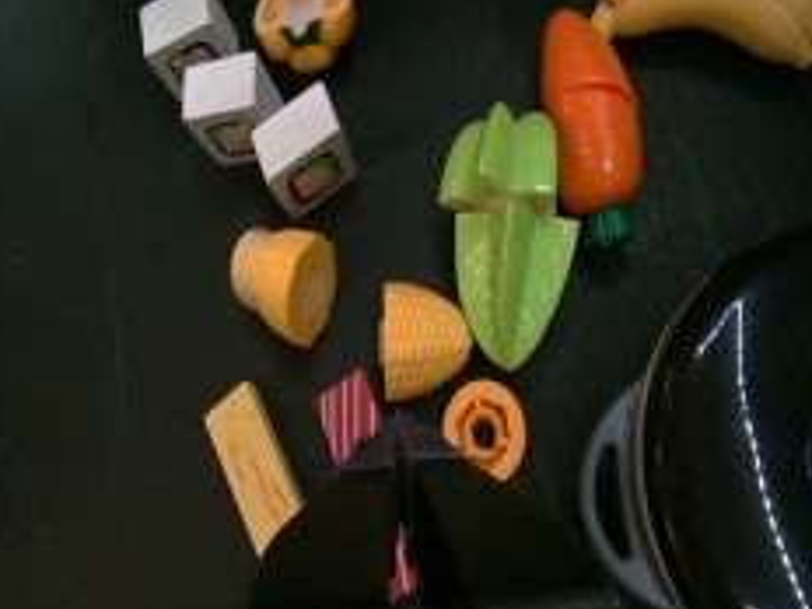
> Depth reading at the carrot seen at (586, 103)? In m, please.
0.220 m
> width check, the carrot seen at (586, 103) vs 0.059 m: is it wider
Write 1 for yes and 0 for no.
0
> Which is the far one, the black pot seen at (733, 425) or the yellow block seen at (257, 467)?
the yellow block
